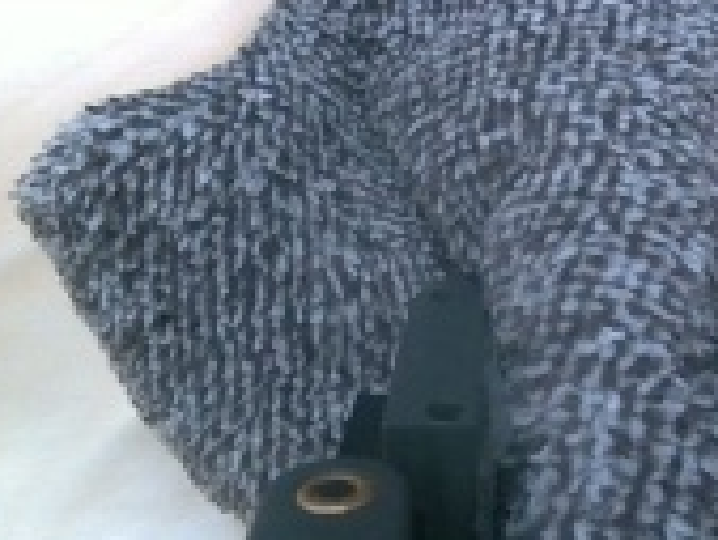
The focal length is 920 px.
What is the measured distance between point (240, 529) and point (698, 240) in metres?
0.10

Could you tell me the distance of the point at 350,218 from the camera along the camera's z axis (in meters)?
0.09

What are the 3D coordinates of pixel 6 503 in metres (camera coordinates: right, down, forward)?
(-0.056, 0.038, 0.157)

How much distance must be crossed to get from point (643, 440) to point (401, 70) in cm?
4.5

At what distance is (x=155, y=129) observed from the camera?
0.313ft

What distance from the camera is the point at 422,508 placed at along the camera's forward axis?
0.07m

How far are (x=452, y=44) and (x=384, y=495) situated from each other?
0.152 feet

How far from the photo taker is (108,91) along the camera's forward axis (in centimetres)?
19.1

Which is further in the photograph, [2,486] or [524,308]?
[2,486]

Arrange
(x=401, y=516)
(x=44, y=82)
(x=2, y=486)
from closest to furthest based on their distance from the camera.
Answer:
(x=401, y=516) → (x=2, y=486) → (x=44, y=82)

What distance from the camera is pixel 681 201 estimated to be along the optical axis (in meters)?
0.08

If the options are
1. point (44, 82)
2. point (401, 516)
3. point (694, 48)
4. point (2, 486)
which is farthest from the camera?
point (44, 82)

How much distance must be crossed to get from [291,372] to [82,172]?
0.03 m

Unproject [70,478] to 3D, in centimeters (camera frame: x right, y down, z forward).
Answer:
(-4.6, 3.4, 15.8)

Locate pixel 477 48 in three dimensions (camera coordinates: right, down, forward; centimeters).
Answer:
(1.2, -2.2, 9.0)

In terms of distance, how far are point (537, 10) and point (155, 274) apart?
0.151 ft

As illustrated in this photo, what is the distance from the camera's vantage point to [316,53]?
0.318 ft

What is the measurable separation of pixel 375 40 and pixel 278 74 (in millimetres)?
11

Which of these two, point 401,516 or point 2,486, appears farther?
point 2,486

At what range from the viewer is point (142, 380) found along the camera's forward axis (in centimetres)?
9.9

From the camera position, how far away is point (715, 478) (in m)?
0.07

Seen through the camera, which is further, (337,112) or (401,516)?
(337,112)

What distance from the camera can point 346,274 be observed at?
0.09m
